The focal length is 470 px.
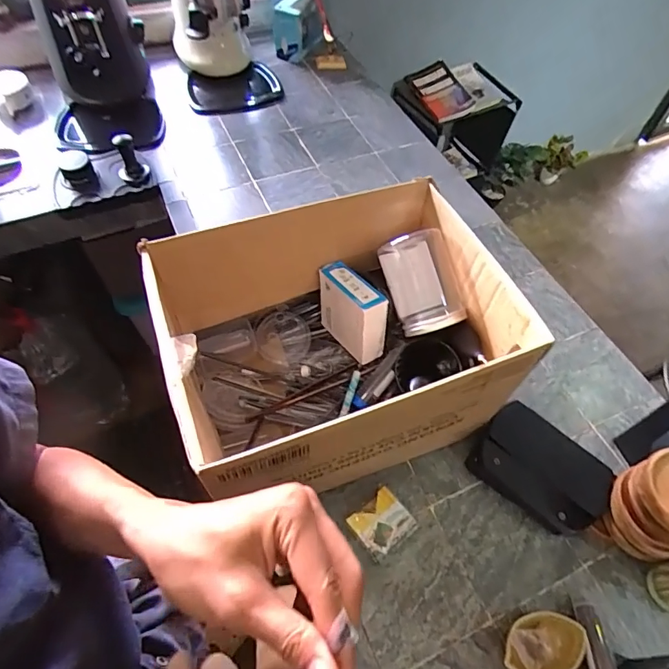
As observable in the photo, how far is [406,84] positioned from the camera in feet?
6.252

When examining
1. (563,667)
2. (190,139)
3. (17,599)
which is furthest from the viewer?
(190,139)

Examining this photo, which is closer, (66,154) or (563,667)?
(563,667)

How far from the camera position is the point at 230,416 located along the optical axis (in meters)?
0.643

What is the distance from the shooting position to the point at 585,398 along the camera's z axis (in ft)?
2.521

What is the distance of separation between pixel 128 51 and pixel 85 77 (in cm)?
12.4

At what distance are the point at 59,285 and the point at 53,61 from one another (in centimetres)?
60.9

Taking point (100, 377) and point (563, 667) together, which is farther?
point (100, 377)

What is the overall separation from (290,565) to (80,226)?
3.267 feet

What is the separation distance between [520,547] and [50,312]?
1385 mm

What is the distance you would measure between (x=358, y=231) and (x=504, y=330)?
0.247 meters

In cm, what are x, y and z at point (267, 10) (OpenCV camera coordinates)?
(-19.4, -94.4, 135.3)

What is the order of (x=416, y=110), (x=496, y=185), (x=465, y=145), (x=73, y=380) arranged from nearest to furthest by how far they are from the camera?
(x=73, y=380), (x=416, y=110), (x=465, y=145), (x=496, y=185)

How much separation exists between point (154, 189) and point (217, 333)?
472 mm

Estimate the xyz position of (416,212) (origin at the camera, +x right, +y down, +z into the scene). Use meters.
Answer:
(0.118, -0.176, 0.669)

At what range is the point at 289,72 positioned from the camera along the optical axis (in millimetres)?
1393

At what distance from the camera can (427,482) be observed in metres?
0.673

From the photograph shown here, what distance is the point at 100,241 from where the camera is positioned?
1.374m

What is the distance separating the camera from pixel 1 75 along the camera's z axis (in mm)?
1106

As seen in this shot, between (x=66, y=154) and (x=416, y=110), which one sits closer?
(x=66, y=154)

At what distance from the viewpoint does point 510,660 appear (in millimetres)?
523

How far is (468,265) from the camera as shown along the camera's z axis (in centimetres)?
62.3

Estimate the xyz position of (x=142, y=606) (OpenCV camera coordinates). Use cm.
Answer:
(-20.3, 28.7, 49.0)
